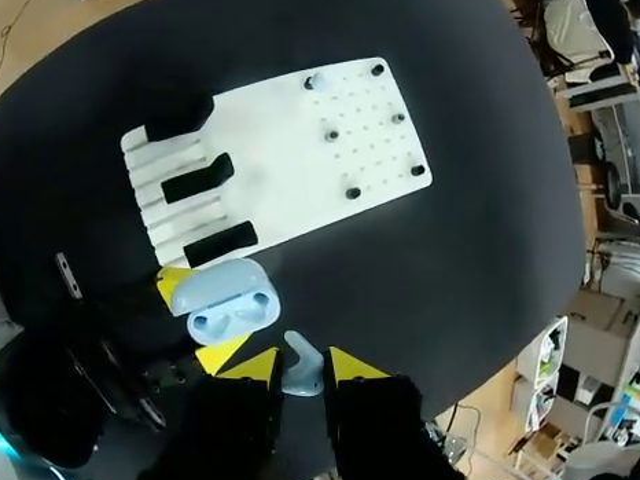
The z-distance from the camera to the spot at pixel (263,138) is 25.9 centimeters.
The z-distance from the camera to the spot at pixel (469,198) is 32.7 centimeters.
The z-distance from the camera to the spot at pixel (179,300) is 12.1 centimeters.
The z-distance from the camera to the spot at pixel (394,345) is 31.7 centimeters.
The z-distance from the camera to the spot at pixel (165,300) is 13.4 centimeters.
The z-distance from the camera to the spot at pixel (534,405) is 111.1 centimeters.
